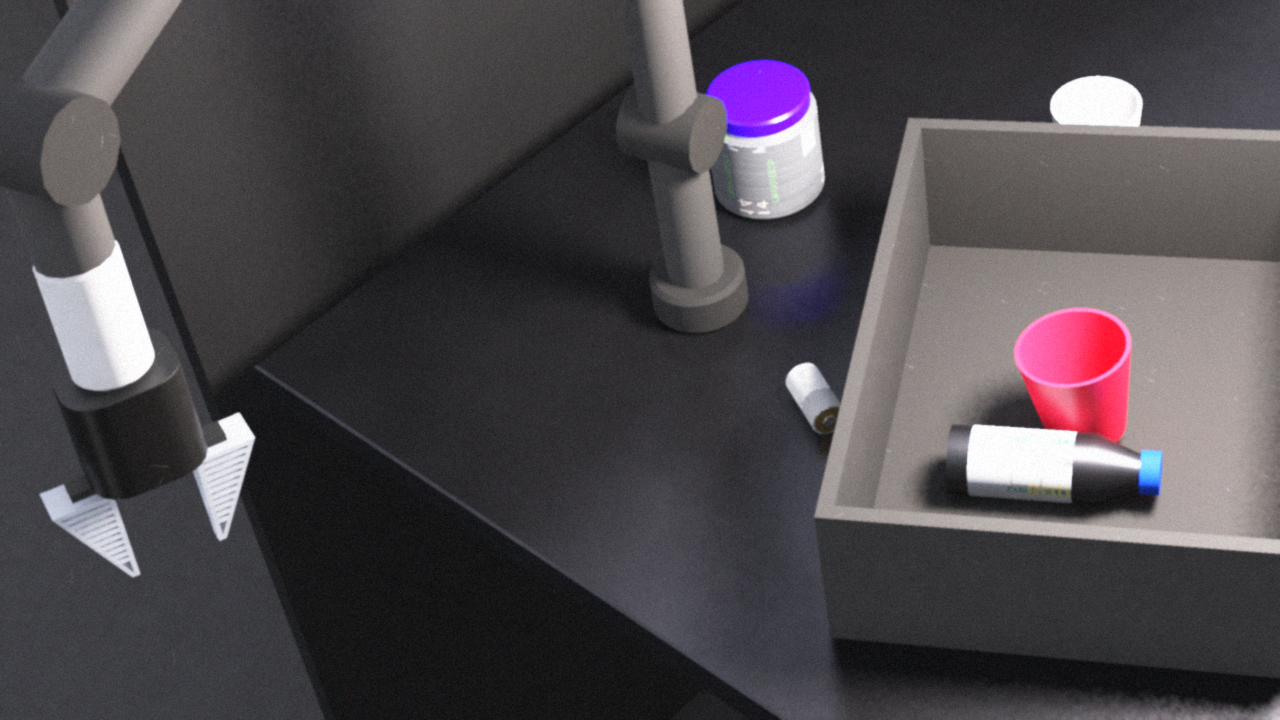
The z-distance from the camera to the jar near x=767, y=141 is 186 centimeters.
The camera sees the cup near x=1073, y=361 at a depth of 169 centimeters.
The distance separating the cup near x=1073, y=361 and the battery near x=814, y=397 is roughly 19 centimeters.
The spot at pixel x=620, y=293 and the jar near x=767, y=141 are 16 centimeters apart.
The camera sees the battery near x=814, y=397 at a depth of 173 centimeters.
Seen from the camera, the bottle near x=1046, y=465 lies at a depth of 163 centimeters.
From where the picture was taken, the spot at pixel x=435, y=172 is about 204 centimeters away.
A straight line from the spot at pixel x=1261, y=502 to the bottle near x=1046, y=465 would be 15 centimeters long.
